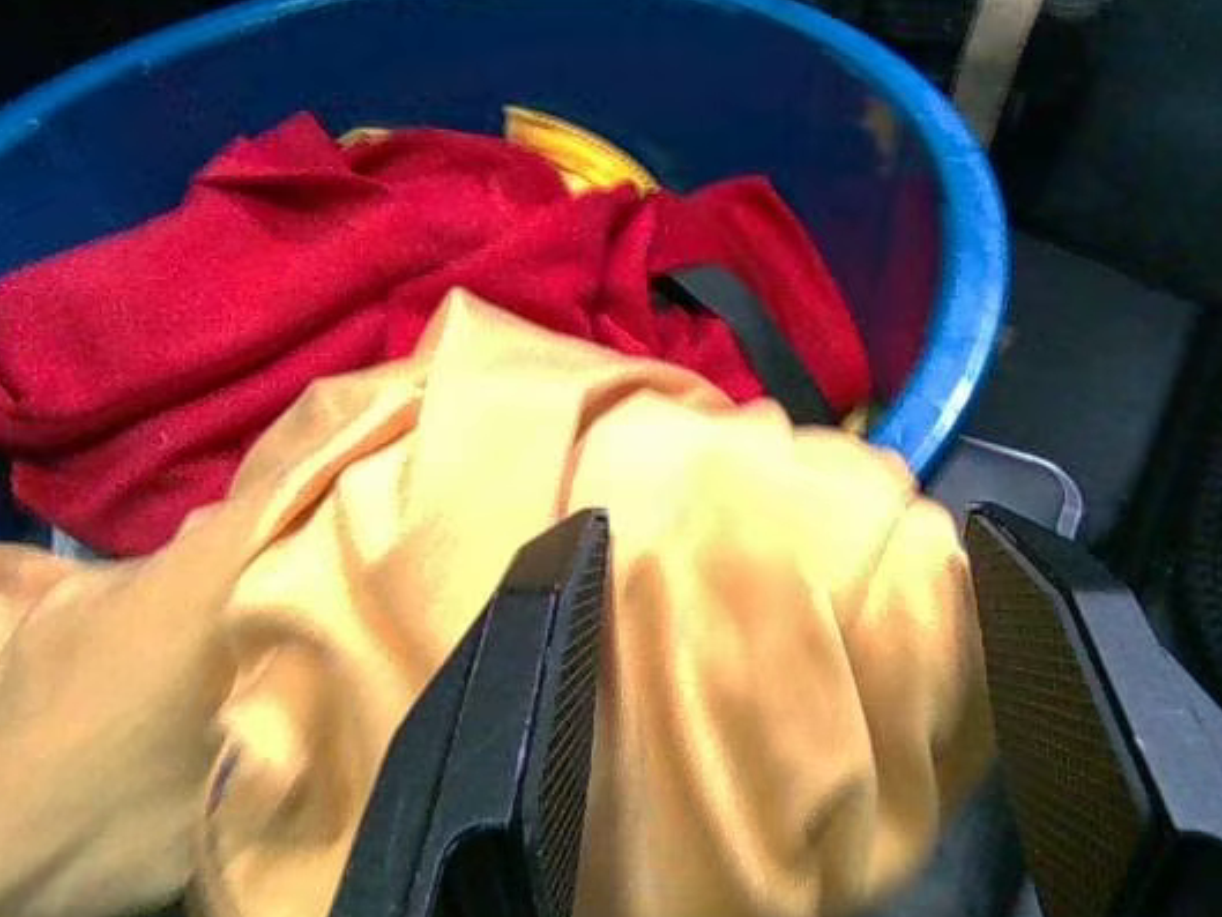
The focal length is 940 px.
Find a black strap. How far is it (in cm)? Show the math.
Location: (712, 287)
Opposite edges: (685, 271), (835, 418)
Span in pixels = √((835 - 685)² + (418 - 271)²) = 210 px
Actual span ≈ 7.7 cm
Depth = focal length × actual span / span in pixels = 940 × 7.7 / 210 = 34.5 cm
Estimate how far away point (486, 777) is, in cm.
7.1
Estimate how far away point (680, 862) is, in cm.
10.4
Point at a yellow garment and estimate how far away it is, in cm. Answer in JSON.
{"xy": [172, 719], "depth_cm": 12.8}
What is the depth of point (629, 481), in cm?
13.2
